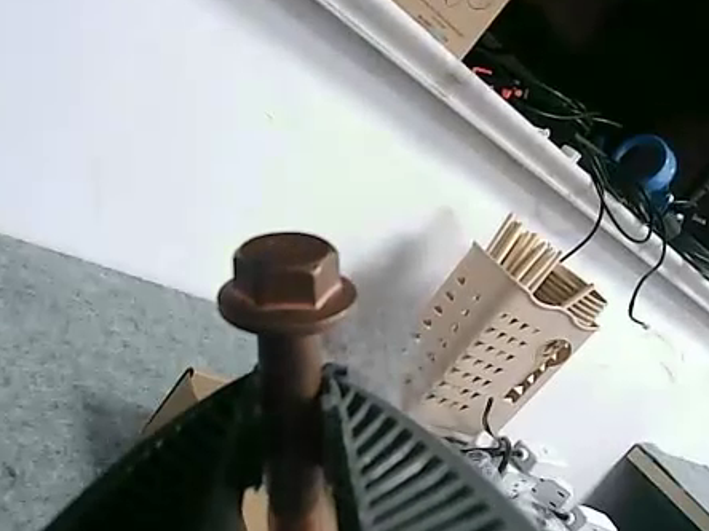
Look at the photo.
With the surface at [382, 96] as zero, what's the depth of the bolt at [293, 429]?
-438 millimetres
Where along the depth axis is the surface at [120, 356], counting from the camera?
415 millimetres
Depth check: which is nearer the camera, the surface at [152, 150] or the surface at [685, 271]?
the surface at [152, 150]
